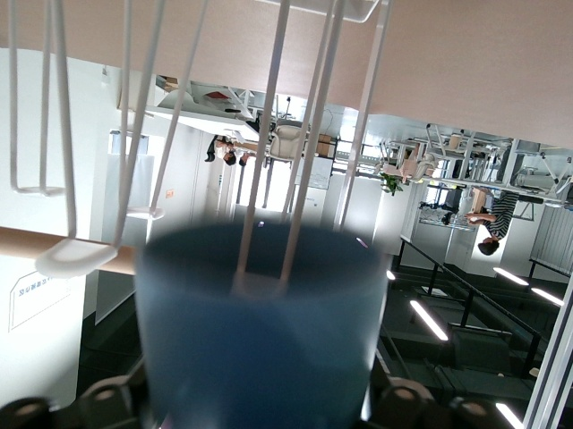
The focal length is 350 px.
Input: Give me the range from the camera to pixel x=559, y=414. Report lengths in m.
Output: 0.670 m
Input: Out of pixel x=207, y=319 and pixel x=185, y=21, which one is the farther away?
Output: Pixel x=185, y=21
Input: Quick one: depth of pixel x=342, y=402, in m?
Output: 0.098 m
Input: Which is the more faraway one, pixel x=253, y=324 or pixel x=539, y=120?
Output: Pixel x=539, y=120
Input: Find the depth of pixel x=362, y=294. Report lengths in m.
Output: 0.095 m
